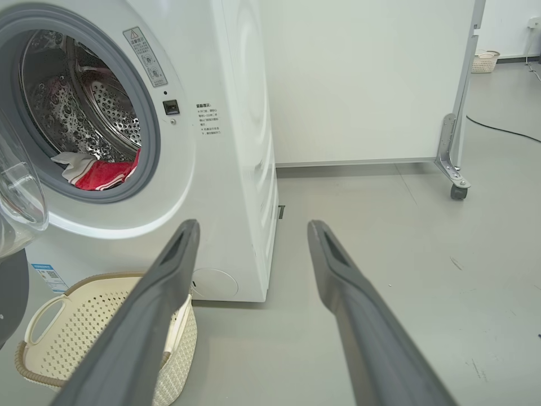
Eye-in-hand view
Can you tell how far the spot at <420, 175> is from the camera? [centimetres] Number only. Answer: 103.4
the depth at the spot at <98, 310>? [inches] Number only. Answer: 21.6
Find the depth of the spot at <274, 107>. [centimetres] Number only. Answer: 96.0
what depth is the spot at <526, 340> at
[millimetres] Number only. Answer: 487
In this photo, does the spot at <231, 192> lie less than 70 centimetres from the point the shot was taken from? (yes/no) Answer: yes
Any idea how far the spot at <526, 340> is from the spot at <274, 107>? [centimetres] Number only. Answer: 85.5
